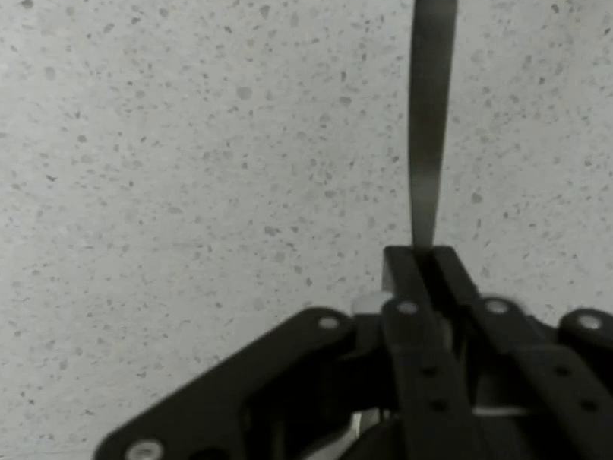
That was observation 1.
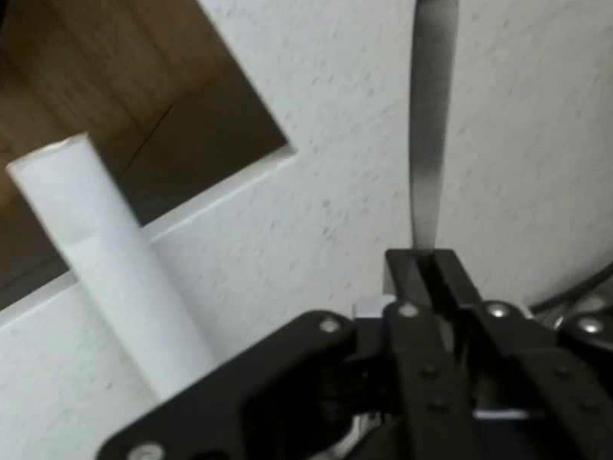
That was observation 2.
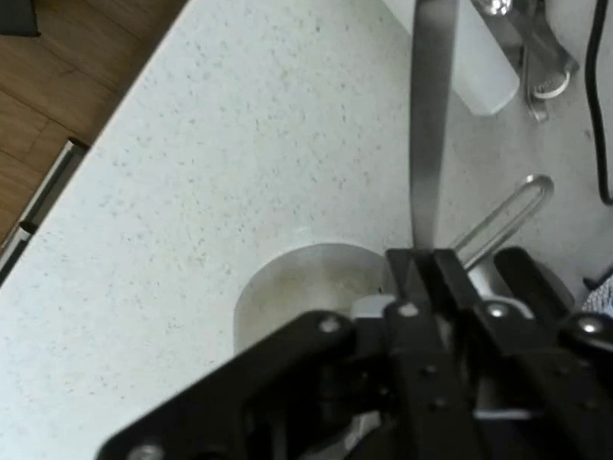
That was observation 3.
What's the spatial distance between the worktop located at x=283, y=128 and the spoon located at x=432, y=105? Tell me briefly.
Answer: roughly 9.4 inches
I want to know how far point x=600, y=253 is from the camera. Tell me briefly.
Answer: Close to 20.6 inches.
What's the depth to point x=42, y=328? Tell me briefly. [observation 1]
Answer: Point x=42, y=328 sits about 9.6 inches away.
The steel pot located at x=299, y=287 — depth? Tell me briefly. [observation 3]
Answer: Roughly 16.8 inches.
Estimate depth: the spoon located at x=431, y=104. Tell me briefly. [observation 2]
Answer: 7.2 inches, roughly.
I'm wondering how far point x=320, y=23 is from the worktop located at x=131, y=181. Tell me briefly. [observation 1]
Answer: About 3.8 inches.
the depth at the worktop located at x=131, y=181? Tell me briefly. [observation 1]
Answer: 8.8 inches or so.
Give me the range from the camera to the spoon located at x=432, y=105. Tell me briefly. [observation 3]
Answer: It's about 7.2 inches away.
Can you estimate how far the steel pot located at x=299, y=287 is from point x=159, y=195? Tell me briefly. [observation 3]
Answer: Roughly 5.0 inches.
